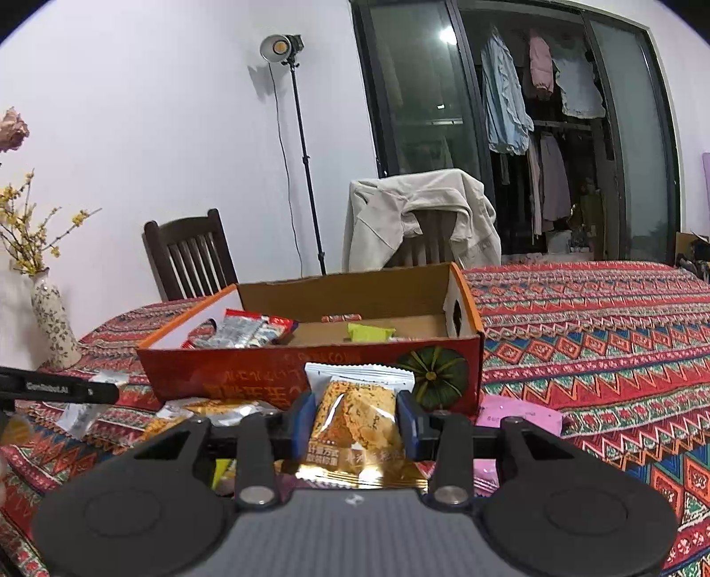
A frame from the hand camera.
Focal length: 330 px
> How far is the gold packet located at (357, 426) from where the picture was taken (inches)? Digits only.
4.6
> What is the depth value of the spot at (134, 87) (inches)? Digits only.
26.0
> How much more distant than the spot at (125, 495) is the spot at (331, 131) (inches)? Digits only.
62.9
> I'd like the distance from the camera to the spot at (307, 231). Report lengths in inches. Digits only.
71.0
